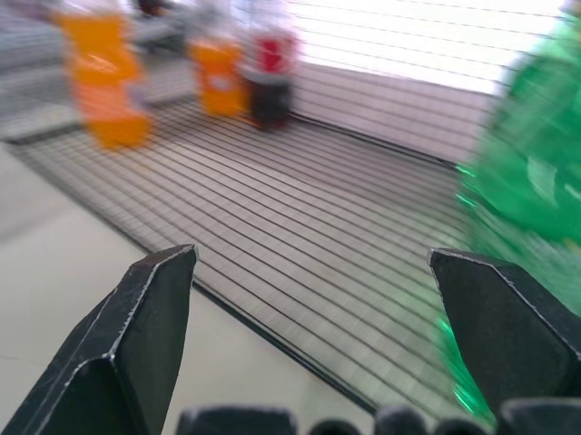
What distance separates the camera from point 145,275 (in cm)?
7.2

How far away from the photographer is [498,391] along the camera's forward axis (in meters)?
0.074

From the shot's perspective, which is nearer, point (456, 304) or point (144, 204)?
point (456, 304)

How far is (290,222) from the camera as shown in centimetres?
27.5

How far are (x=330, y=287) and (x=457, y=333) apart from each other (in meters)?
0.134

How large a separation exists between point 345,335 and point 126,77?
0.296 m

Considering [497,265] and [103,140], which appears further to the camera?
[103,140]

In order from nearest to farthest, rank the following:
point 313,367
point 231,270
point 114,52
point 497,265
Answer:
point 497,265
point 313,367
point 231,270
point 114,52

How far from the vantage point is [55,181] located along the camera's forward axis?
1.017ft

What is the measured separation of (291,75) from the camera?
37.5 centimetres

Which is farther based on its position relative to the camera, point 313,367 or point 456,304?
point 313,367

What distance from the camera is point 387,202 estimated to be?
11.93 inches

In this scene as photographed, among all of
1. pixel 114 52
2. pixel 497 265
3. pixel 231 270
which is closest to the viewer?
pixel 497 265

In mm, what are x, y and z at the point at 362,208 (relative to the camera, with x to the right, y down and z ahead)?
(63, -7, 294)

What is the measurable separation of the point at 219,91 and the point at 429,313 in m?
0.331

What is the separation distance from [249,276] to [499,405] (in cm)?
16.7

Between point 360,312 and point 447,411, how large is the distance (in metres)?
0.065

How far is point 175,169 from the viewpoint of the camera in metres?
0.334

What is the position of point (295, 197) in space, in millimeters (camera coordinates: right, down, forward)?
(8, -17, 304)

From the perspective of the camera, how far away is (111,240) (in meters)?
0.248

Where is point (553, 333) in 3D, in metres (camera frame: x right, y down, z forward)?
(0.045, 0.020, 0.060)

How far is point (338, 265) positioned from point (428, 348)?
74mm

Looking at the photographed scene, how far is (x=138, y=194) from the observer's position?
0.972 feet
